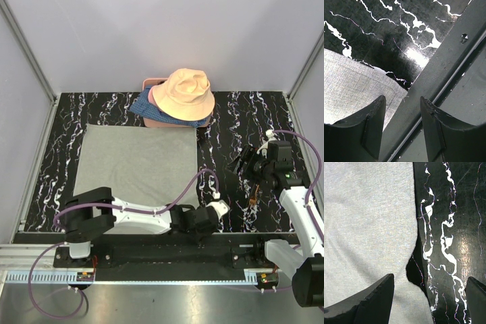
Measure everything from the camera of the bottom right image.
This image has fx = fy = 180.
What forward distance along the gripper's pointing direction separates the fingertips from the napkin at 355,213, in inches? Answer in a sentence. The napkin at 355,213 is 10.0 inches ahead.
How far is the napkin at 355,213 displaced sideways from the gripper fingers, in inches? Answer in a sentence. It comes to 6.5 inches to the left.
